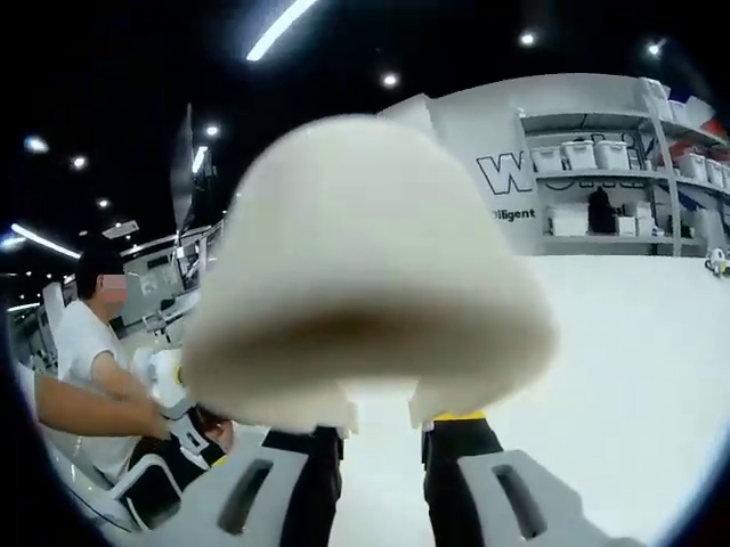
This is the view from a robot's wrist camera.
Query: Give me the range from the camera to the spot at pixel (497,109). In feet, please. Just the number.
Result: 6.3
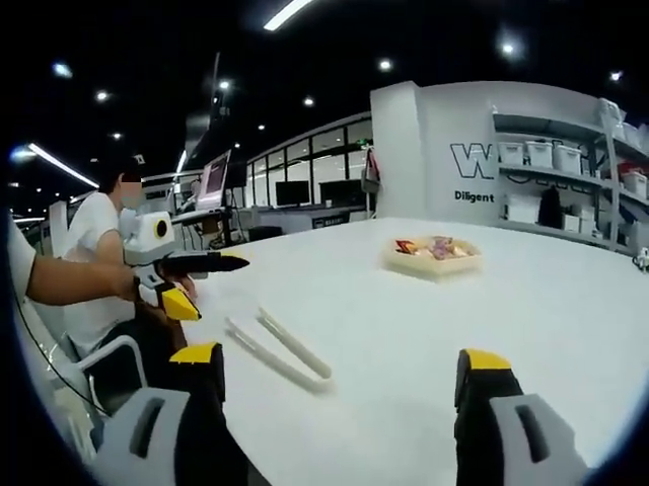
Query: Give me the range from the camera to the spot at pixel (483,223). In feet, please. Just the number.
Result: 7.1
